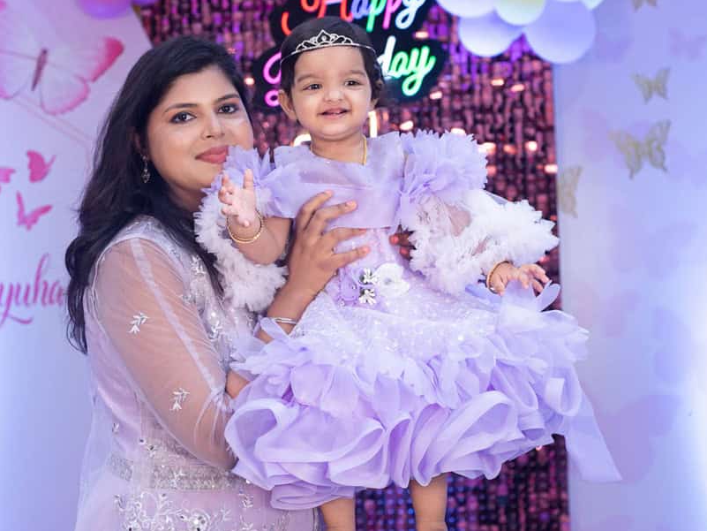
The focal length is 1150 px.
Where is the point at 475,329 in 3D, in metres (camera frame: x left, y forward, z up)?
(-0.21, 2.01, -0.11)

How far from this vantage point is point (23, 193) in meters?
4.19

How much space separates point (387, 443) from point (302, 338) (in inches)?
9.0

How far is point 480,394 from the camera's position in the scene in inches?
73.9

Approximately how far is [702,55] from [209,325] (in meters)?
2.72

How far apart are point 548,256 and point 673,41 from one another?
0.91 metres

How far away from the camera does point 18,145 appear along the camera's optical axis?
4184 mm

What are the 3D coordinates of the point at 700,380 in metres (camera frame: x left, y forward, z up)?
(-1.26, 4.16, -0.42)

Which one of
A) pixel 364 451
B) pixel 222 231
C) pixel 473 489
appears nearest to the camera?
pixel 364 451

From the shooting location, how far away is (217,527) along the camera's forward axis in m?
2.06

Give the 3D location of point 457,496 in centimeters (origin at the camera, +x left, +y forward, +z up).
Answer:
(-38, 416, -84)

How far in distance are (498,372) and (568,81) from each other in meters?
2.52

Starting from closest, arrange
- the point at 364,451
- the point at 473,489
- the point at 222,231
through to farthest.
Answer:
1. the point at 364,451
2. the point at 222,231
3. the point at 473,489

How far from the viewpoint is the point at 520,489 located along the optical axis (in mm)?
4158

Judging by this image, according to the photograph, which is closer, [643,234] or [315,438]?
[315,438]

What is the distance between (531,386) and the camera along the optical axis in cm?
195

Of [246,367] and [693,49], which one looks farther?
[693,49]

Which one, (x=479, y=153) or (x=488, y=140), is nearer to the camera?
(x=479, y=153)

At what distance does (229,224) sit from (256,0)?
229 centimetres

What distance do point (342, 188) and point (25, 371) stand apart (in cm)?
228

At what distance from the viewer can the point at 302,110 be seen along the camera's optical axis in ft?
7.69

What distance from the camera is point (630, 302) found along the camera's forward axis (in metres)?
4.19

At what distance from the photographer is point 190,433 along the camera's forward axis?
6.38ft
